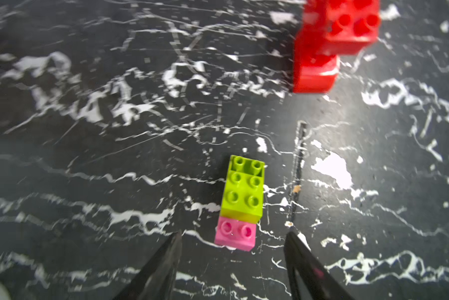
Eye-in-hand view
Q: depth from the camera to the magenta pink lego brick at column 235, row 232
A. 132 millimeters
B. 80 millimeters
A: A
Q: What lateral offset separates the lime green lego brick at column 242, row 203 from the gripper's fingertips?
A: 6 millimeters right
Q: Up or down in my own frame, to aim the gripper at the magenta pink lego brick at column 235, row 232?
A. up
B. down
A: B
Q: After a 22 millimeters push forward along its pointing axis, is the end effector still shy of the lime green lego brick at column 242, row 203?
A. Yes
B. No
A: A
